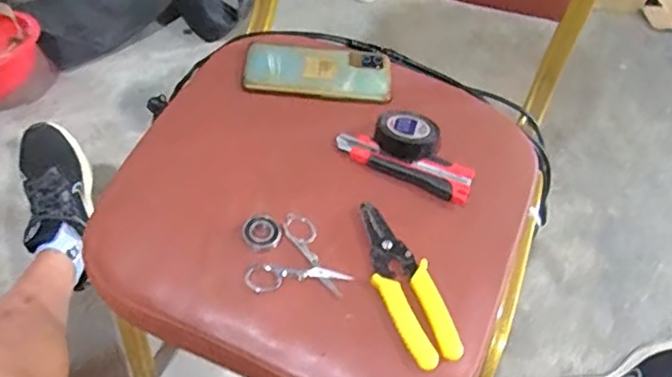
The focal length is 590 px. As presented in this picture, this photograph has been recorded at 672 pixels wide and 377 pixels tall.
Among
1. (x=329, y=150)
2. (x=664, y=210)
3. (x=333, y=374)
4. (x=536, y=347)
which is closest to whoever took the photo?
(x=333, y=374)

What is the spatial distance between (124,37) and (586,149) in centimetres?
105.8

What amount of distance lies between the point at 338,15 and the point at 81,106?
0.633 metres

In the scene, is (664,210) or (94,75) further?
(94,75)

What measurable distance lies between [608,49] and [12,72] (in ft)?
4.075

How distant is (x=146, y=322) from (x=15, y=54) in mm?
794

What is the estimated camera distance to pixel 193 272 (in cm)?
51.3

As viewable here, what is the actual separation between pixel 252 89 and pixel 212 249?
20.0 cm

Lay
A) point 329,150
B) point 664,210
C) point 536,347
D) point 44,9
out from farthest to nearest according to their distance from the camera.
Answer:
point 44,9 > point 664,210 > point 536,347 > point 329,150

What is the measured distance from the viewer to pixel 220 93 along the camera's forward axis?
25.03 inches

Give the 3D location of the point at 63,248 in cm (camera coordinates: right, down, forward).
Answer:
(-38.6, 8.5, 83.6)

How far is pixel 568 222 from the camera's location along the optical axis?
42.93 inches

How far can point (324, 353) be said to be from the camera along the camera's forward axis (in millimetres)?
484

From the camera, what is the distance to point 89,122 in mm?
1123

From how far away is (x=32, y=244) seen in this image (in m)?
0.861

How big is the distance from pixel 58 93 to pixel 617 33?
4.001 ft

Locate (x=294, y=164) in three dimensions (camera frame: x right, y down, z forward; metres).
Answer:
(-0.041, -0.024, 0.587)

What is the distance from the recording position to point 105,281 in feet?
1.660

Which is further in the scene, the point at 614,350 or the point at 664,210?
the point at 664,210

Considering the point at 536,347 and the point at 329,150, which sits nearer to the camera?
the point at 329,150

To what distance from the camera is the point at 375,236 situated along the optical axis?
21.30 inches

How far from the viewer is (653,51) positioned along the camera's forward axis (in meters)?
1.336

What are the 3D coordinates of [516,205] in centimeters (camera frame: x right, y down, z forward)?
(17.6, 1.6, 57.6)
